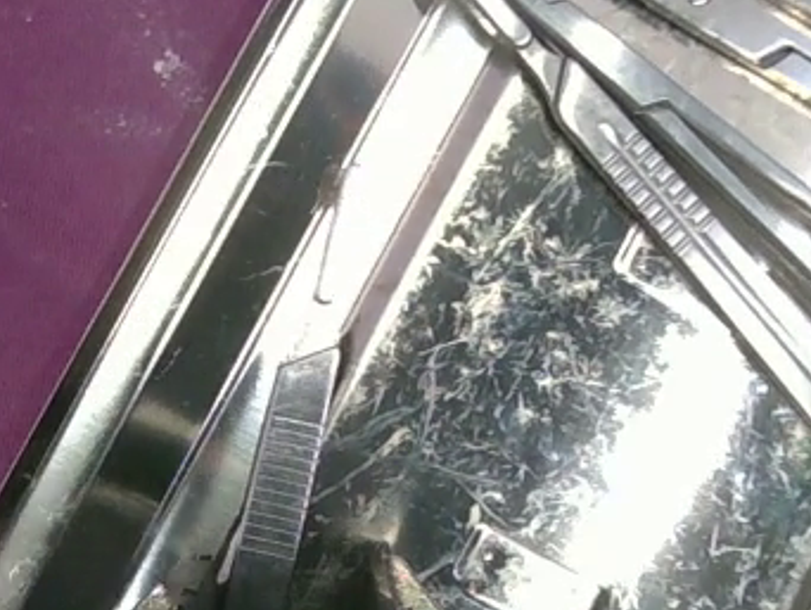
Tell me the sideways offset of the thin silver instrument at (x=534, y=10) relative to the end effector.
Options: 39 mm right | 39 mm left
39 mm right

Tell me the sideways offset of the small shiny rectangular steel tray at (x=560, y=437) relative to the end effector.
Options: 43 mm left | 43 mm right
43 mm right

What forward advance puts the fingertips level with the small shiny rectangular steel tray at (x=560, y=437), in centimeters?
1.8 cm

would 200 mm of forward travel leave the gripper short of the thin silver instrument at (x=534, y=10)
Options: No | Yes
No

